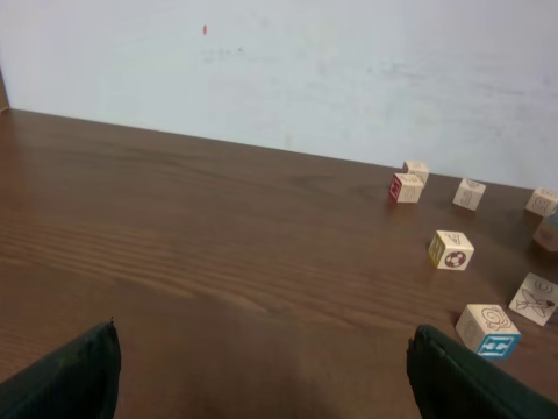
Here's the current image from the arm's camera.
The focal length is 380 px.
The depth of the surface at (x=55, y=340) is 10.6in.
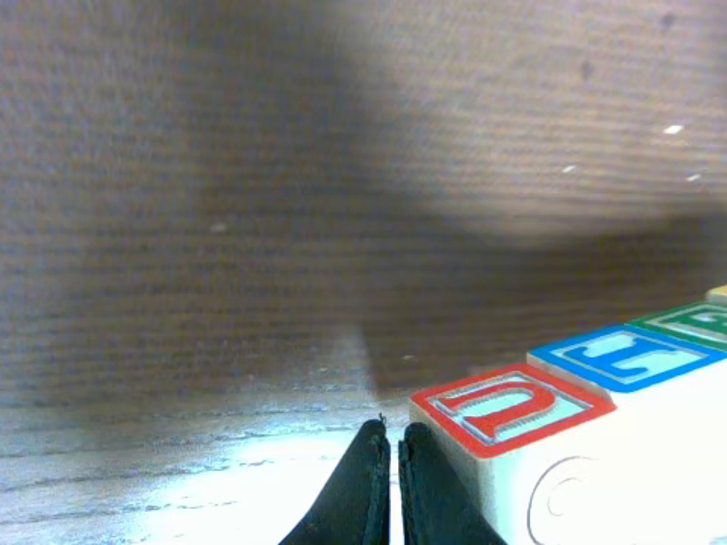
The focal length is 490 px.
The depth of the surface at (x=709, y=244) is 6.4in.
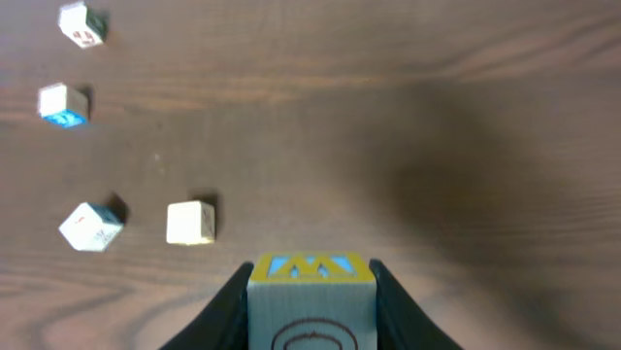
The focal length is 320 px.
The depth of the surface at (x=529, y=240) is 9.7in.
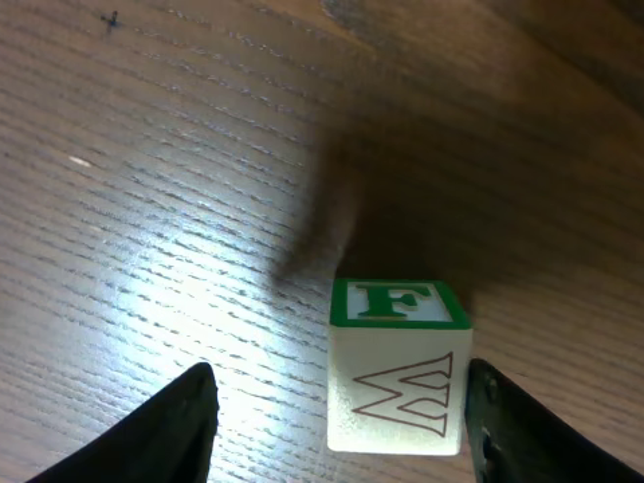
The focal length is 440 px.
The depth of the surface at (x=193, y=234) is 4.6in.
